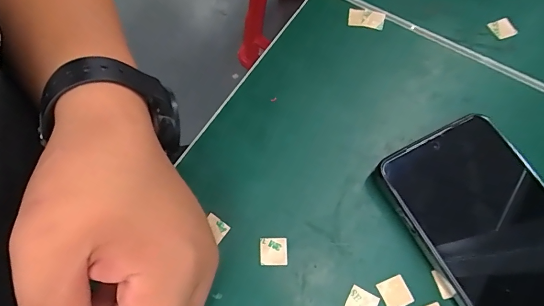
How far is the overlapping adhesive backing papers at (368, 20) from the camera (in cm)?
27.4
